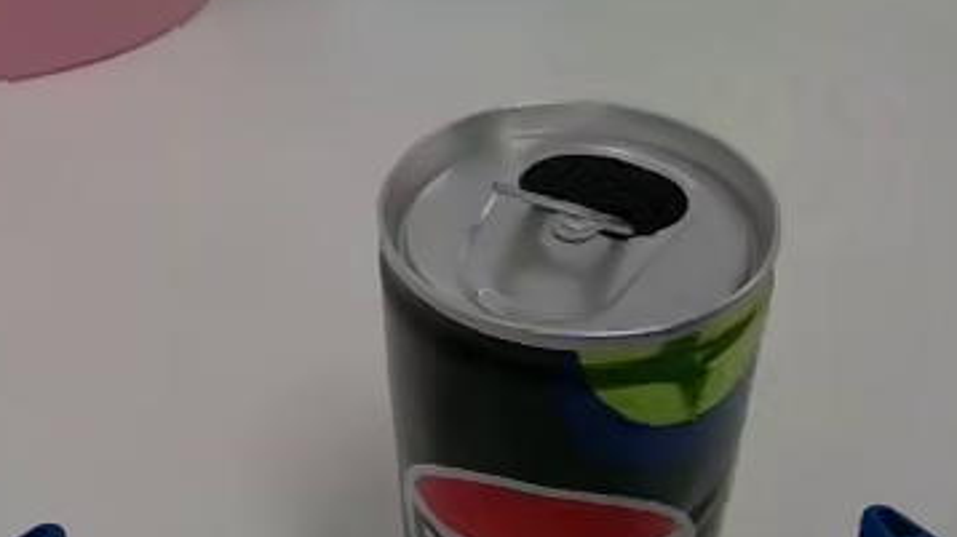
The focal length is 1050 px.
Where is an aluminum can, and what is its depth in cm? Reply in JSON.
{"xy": [578, 420], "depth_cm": 12.5}
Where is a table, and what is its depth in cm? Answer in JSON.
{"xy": [904, 116], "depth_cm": 34.5}
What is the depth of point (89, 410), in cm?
25.0
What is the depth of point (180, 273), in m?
0.290
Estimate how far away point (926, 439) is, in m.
0.237
